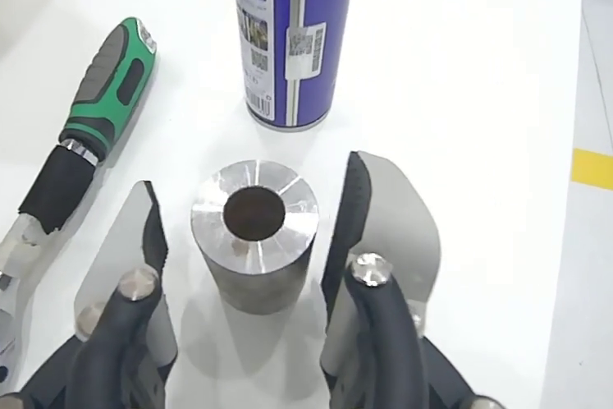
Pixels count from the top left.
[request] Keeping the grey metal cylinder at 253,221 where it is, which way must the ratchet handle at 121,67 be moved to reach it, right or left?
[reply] Right
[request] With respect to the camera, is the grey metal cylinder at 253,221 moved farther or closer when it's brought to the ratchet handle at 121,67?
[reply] Farther
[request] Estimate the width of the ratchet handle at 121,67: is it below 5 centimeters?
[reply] Yes
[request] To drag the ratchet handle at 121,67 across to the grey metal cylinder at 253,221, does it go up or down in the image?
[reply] Down
